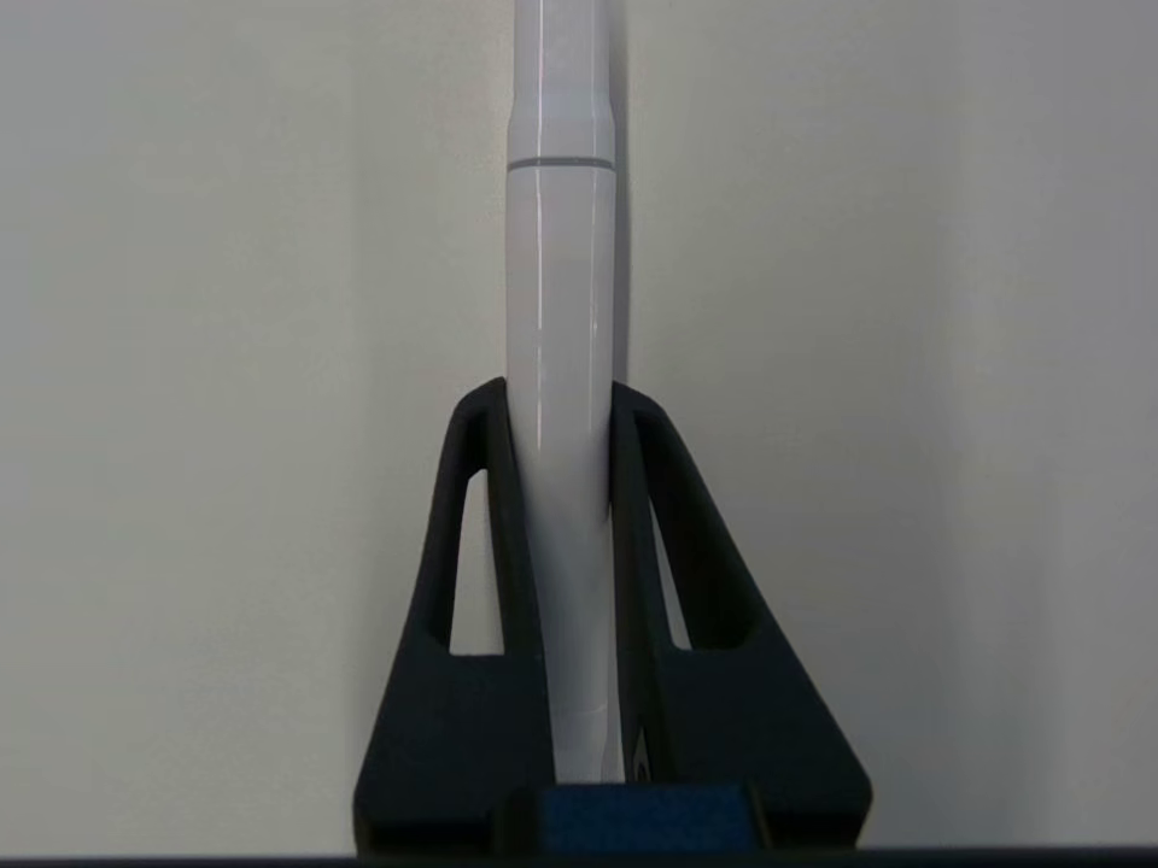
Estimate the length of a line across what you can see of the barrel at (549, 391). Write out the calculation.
Real span ≈ 1.6 cm
Endpoints: (508, 391), (611, 391)
Span in pixels = 611 - 508 = 103 px
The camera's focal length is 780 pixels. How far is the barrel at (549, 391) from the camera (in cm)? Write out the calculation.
Depth = focal length × real span / span in pixels = 780 × 1.6 / 103 = 12.1 cm
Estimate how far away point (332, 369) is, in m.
0.147
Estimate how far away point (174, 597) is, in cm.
15.2
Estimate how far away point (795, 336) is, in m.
0.131
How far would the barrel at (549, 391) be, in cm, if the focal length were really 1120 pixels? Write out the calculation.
Depth = focal length × real span / span in pixels = 1120 × 1.6 / 103 = 17.4 cm
